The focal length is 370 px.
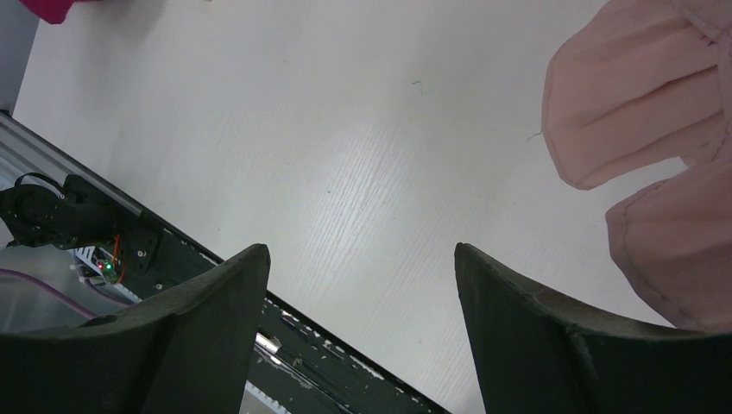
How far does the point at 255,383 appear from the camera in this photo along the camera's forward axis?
489mm

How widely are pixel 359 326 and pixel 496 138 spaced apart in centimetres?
26.3

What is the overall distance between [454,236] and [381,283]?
0.329 ft

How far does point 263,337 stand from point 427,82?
14.70 inches

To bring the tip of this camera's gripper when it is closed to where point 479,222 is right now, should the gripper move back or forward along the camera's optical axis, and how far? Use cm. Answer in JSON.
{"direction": "forward", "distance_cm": 24.7}

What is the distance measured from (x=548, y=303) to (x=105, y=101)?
658 mm

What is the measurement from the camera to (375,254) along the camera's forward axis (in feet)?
1.422

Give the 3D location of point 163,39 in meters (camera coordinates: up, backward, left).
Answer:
(0.235, -0.513, 0.278)

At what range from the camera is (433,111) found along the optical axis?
0.407 meters

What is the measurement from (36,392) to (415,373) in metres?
0.423

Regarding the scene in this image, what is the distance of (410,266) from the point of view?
421 mm

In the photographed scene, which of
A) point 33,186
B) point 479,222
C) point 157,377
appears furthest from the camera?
point 33,186

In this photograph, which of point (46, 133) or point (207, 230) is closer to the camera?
point (207, 230)

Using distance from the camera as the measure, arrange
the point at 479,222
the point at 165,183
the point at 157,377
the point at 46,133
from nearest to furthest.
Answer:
1. the point at 157,377
2. the point at 479,222
3. the point at 165,183
4. the point at 46,133

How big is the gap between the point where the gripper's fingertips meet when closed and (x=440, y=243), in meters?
0.275

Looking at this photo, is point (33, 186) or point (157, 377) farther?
point (33, 186)

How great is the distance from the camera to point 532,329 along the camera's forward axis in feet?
0.265

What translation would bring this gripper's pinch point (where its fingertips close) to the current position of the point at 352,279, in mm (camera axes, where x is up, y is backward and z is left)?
(-68, -294, 12)

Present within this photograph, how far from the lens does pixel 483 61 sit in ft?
1.276

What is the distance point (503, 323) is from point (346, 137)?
14.36 inches

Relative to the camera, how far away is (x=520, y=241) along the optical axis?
38.5 cm

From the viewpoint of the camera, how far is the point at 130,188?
543 millimetres

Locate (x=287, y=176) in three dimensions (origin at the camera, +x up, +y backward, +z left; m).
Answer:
(0.040, -0.464, 0.095)

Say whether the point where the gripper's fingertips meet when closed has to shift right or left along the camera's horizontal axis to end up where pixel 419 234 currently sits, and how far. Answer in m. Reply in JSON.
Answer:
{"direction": "right", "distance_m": 0.064}

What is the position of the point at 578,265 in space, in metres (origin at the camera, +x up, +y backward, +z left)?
(-0.057, -0.369, -0.214)

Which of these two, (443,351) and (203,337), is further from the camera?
(443,351)

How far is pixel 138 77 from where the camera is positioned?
530 mm
